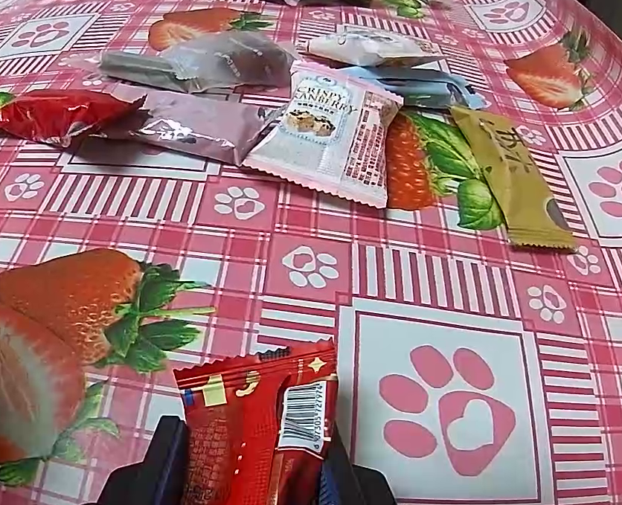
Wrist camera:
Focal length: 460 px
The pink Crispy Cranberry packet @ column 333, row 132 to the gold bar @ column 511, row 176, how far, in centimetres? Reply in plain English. Somewhere around 8.2 cm.
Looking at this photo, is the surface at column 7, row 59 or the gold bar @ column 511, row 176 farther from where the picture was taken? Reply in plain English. The surface at column 7, row 59 is farther.
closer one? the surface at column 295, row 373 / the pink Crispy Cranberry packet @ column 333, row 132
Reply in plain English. That's the surface at column 295, row 373.
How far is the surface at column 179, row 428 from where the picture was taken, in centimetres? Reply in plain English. 10.0 cm from the camera.
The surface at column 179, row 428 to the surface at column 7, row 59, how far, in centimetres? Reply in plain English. Just about 29.7 cm.
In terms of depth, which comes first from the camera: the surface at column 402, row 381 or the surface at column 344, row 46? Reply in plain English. It looks like the surface at column 402, row 381 is nearer.
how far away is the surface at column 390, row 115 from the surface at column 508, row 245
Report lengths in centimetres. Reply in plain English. Approximately 8.1 cm.
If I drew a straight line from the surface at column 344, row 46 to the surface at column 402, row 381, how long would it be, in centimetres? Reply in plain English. 18.4 cm
